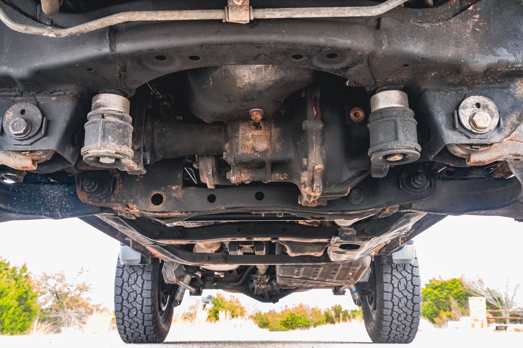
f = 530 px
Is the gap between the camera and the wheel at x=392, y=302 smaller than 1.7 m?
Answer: Nope
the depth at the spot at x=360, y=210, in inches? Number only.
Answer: 82.6
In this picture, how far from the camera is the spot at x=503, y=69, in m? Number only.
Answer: 1.811
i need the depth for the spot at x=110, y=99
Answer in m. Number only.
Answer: 1.829
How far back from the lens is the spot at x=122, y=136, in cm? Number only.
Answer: 182.0
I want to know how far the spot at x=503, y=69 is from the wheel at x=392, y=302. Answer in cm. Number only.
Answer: 154.8
